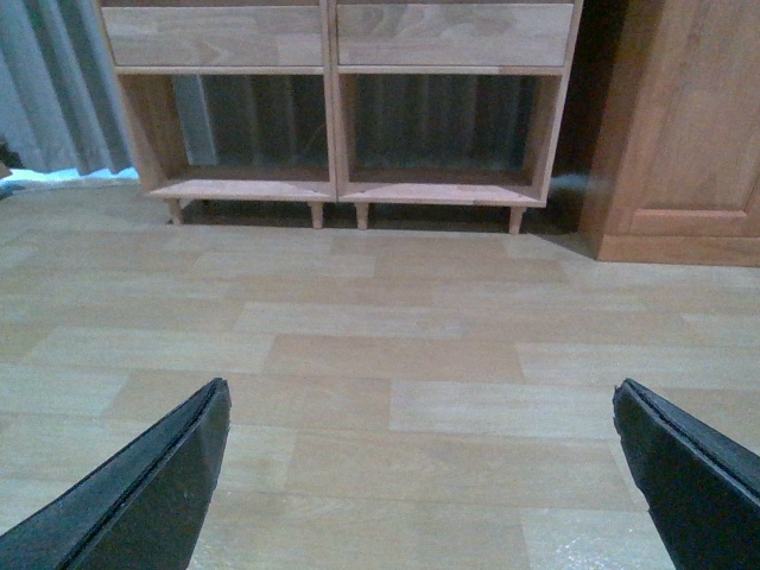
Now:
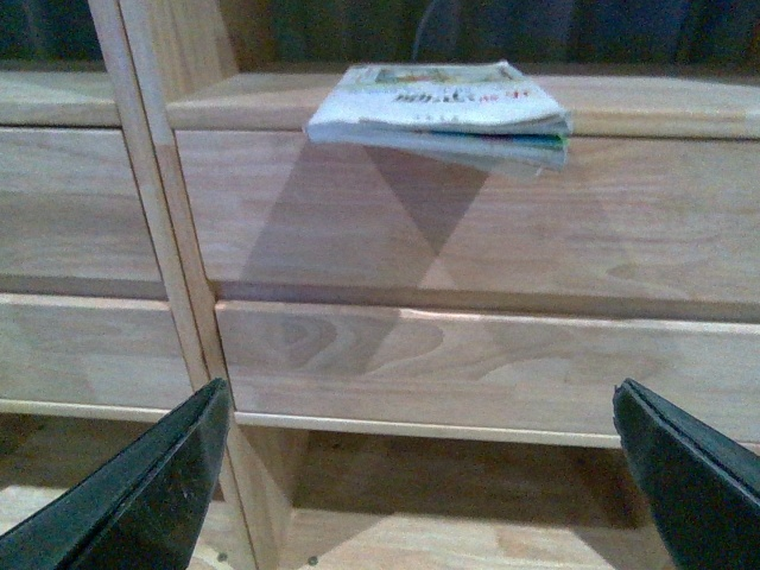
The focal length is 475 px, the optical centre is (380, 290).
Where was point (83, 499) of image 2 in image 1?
on the gripper
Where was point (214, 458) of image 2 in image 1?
on the gripper
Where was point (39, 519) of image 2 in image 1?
on the gripper
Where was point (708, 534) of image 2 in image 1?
on the gripper
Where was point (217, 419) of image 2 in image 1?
on the gripper
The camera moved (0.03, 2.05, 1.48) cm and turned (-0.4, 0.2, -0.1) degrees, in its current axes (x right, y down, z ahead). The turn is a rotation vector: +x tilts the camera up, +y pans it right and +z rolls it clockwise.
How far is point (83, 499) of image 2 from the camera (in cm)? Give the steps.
In image 1: it moves with the camera, so can't triangulate
Estimated depth ≈ 6.6 cm
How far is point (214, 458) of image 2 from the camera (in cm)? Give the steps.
In image 1: it moves with the camera, so can't triangulate
Estimated depth ≈ 9.3 cm
